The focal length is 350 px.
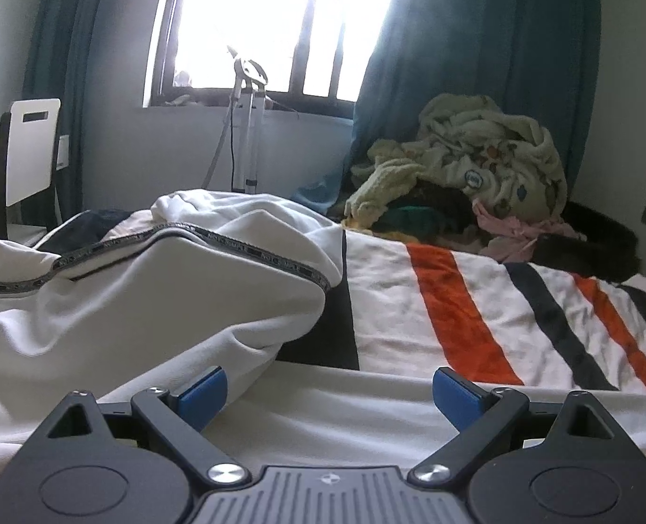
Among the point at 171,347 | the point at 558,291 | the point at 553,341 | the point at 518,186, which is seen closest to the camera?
the point at 171,347

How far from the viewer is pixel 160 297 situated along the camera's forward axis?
27.4cm

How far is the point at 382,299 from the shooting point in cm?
49.2

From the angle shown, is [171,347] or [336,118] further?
[336,118]

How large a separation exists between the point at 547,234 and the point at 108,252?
4.491ft

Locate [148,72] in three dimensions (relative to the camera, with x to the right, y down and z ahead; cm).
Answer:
(-88.1, -97.2, 143.5)

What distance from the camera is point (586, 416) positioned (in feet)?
0.23

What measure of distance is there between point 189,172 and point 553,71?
203.8 cm

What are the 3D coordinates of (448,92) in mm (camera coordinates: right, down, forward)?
(614, -853, 1523)

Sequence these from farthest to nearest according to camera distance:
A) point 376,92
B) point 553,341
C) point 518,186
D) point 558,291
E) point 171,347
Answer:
point 376,92, point 518,186, point 558,291, point 553,341, point 171,347

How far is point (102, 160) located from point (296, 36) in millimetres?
1178

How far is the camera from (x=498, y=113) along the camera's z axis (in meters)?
1.28

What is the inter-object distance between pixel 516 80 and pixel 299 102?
1.17 m

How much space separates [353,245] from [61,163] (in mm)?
1587

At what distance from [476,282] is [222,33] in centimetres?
172.7

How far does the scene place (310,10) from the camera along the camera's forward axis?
148.1 cm

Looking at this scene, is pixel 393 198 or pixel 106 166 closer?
pixel 393 198

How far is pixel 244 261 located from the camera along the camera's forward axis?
12.30 inches

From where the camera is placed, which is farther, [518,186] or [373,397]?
[518,186]

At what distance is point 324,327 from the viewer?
0.40 m

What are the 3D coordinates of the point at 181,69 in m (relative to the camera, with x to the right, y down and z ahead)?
(-0.742, -1.020, 1.543)

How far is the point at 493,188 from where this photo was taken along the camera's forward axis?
128.7 centimetres

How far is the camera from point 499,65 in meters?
1.48
